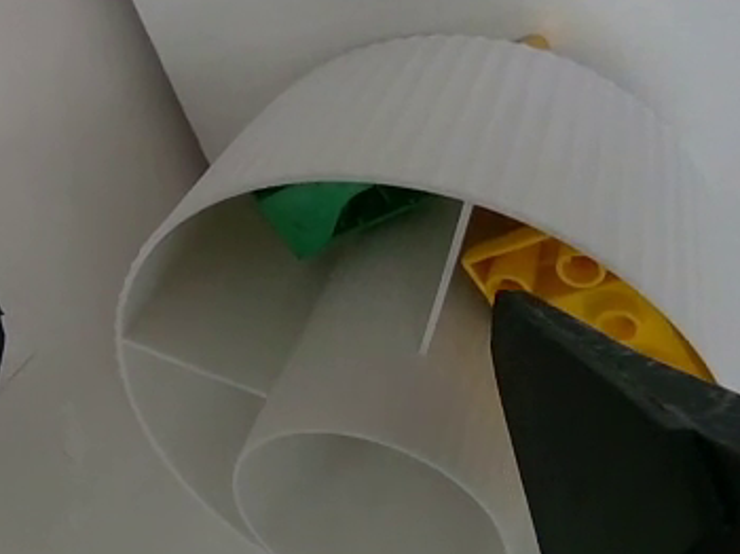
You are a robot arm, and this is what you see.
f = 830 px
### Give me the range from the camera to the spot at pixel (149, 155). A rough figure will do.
27 cm

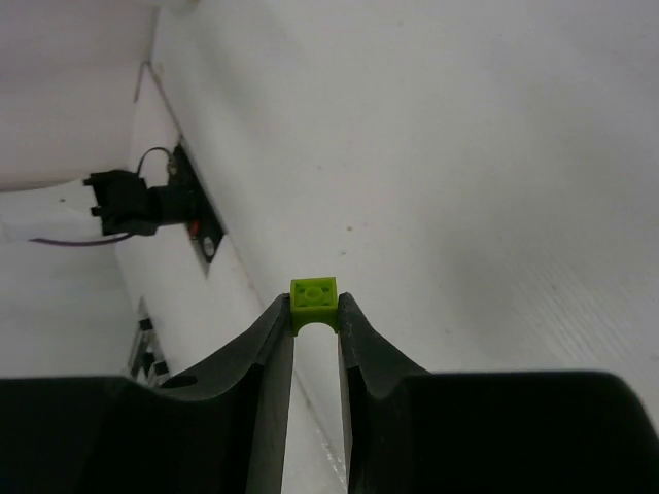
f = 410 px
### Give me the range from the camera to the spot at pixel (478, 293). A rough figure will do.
29 cm

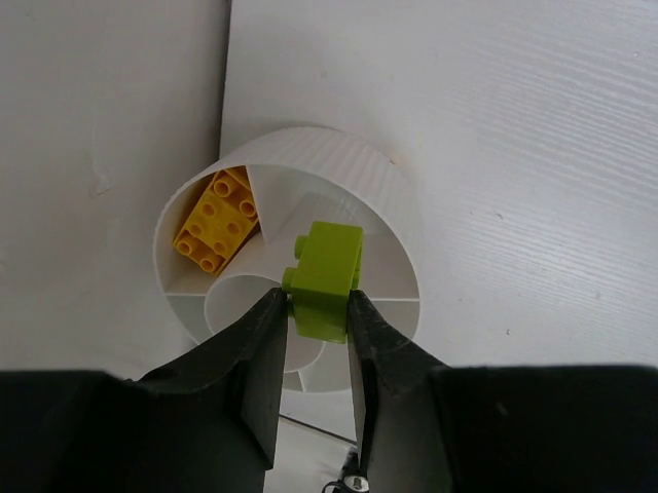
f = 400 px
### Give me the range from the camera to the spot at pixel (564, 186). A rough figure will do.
25 cm

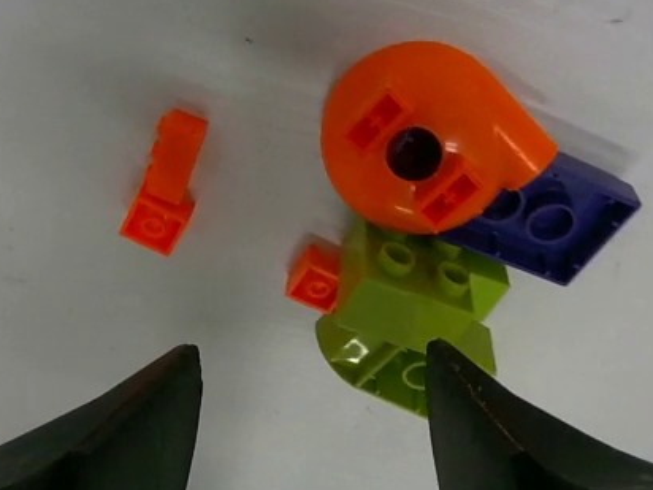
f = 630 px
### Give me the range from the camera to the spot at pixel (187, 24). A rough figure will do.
15 cm

